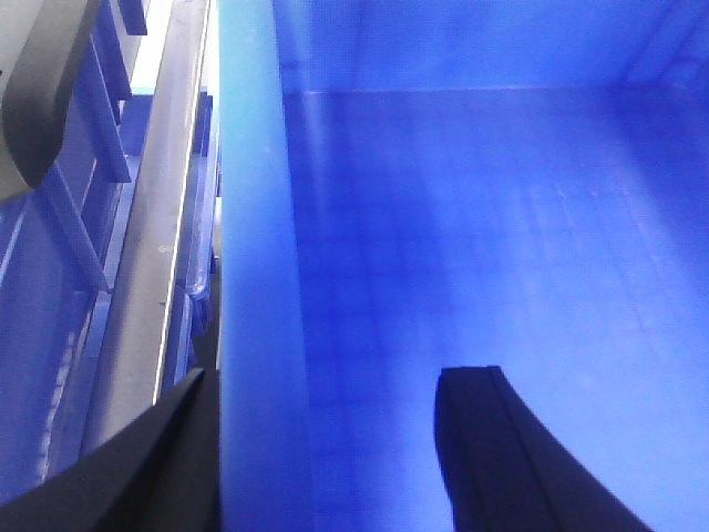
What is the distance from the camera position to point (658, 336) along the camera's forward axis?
0.928 ft

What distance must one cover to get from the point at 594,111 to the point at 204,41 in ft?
0.929

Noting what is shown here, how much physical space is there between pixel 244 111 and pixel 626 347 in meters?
0.230

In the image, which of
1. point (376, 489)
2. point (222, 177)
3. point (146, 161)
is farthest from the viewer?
point (146, 161)

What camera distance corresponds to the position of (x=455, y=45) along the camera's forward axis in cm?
31.8

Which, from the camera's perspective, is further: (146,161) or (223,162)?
(146,161)

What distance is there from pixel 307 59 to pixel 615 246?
0.674 feet

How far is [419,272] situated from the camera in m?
0.288

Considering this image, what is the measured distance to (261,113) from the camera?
0.496ft

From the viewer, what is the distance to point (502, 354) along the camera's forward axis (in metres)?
0.270

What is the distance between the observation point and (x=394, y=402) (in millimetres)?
255

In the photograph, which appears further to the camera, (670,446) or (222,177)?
(670,446)

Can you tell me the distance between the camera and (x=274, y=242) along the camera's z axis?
0.127 meters

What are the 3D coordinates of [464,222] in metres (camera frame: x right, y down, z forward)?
(0.068, -0.012, 0.305)

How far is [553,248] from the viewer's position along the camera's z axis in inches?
11.87

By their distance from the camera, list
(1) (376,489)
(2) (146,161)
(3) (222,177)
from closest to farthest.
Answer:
1. (3) (222,177)
2. (1) (376,489)
3. (2) (146,161)

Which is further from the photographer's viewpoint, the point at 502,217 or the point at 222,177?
the point at 502,217

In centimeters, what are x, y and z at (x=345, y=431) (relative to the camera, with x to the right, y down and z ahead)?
(0.1, 8.7, 25.1)

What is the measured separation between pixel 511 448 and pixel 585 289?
233 millimetres

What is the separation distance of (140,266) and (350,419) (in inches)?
6.51

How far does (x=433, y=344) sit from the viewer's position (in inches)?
10.62

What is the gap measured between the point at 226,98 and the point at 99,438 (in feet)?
0.658

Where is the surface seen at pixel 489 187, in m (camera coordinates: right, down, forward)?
(0.085, -0.032, 0.318)
